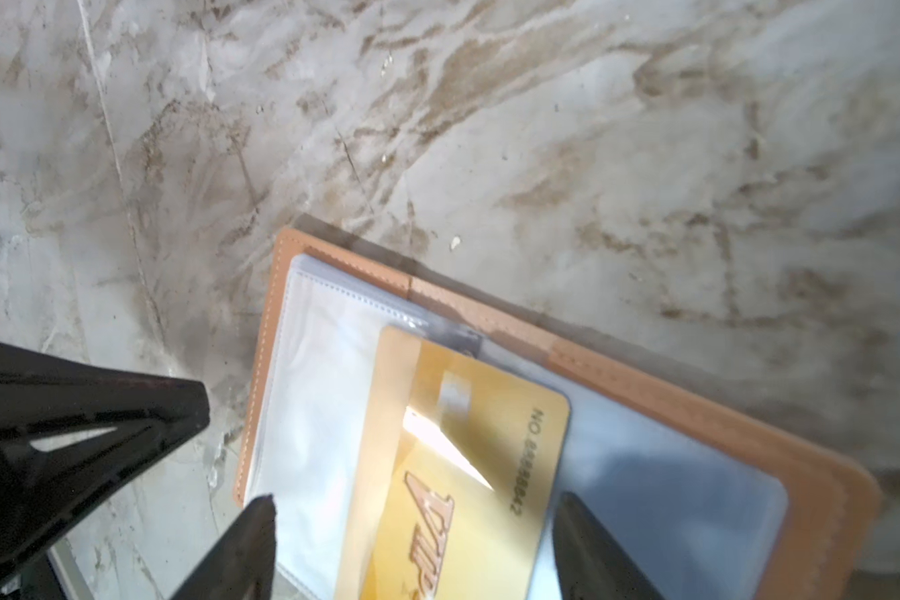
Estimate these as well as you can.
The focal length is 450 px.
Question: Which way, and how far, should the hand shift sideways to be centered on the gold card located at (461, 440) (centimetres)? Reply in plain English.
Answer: 1 centimeter to the right, roughly.

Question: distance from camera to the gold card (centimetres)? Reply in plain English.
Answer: The camera is 12 centimeters from the gold card.

